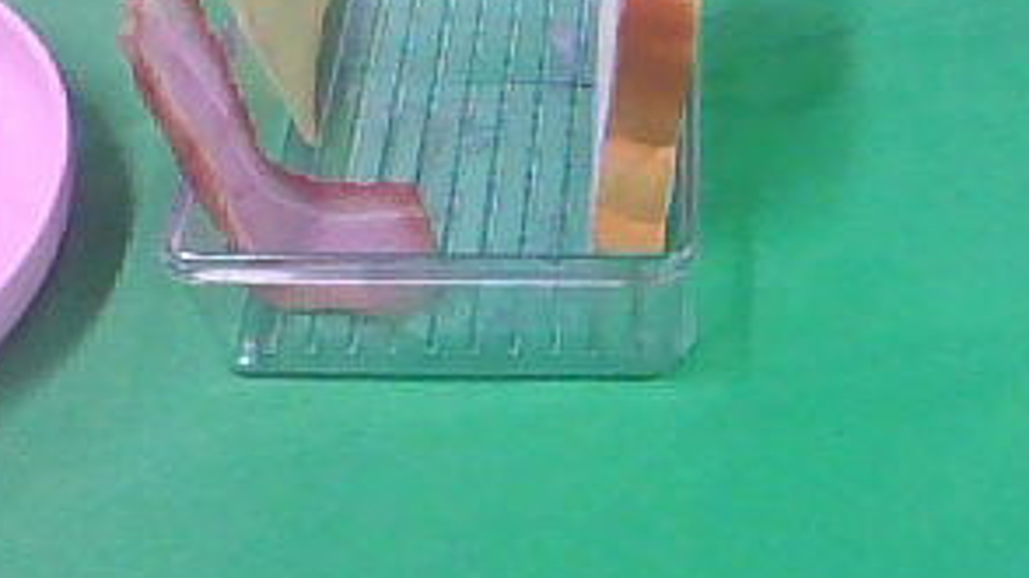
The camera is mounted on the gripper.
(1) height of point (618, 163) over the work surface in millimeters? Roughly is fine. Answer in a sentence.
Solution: It's 35 mm up.
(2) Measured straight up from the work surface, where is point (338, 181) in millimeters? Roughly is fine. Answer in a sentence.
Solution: It's 0 mm up.
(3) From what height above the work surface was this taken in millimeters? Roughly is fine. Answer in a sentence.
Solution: The camera is at 354 mm.
